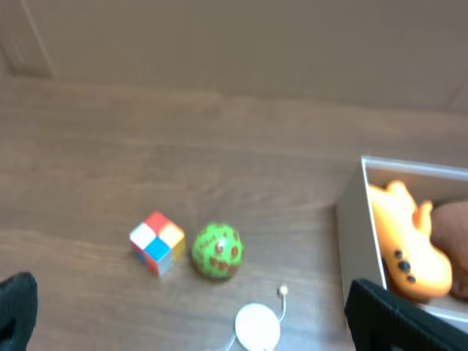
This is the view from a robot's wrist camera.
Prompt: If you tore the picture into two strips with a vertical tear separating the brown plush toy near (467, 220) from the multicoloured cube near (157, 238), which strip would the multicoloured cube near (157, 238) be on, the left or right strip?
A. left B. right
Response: A.

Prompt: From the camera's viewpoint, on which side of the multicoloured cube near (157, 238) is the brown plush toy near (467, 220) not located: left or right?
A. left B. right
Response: A.

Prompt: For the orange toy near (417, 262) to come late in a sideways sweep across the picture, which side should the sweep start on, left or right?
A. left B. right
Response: A.

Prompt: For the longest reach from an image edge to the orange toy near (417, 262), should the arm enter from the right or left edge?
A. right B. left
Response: B.

